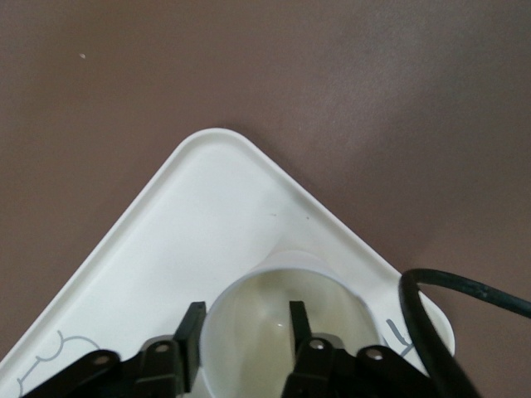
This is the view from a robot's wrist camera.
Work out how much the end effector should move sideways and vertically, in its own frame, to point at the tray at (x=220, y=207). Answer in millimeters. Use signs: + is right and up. -21, 48
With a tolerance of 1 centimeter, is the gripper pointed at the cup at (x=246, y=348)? no
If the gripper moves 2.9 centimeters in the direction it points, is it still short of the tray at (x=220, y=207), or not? yes
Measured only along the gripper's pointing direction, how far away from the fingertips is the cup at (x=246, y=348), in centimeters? 2
